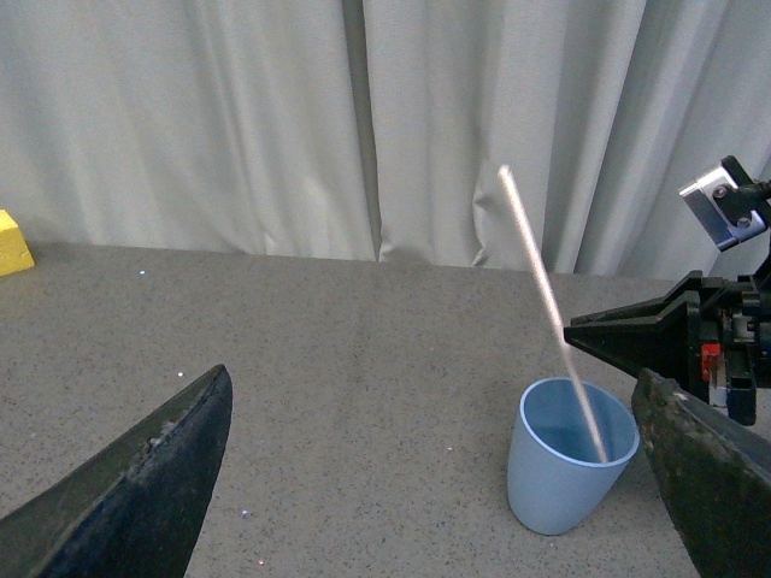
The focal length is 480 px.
Looking down from my wrist, is the cup @ column 565, row 477 off to my left?
Answer: no
Per the end effector's camera, does it need to go up or down to point at the cup @ column 565, row 477?
Answer: down
How far must the end effector move forward until its tips are level with the cup @ column 565, row 477?
Answer: 12.6 cm
